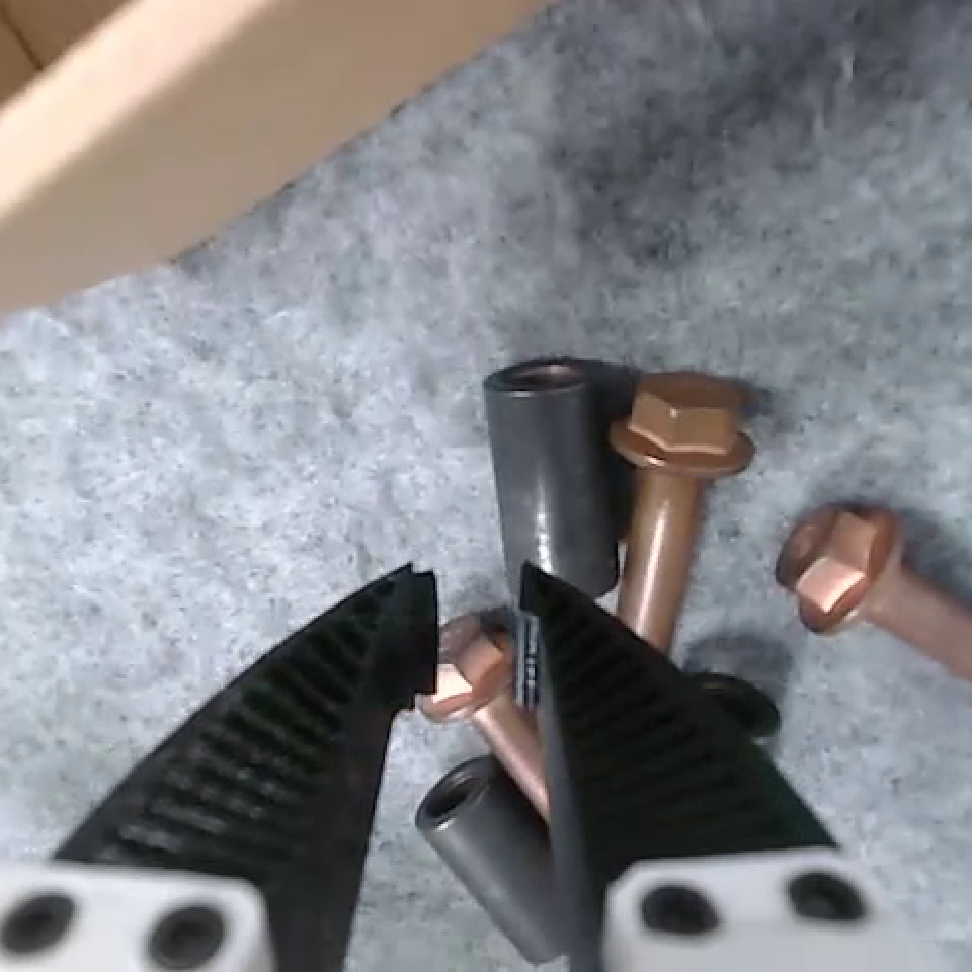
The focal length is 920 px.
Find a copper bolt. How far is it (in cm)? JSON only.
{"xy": [685, 440], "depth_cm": 11.9}
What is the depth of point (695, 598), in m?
0.141
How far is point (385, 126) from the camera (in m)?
0.122
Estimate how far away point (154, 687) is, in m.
0.169
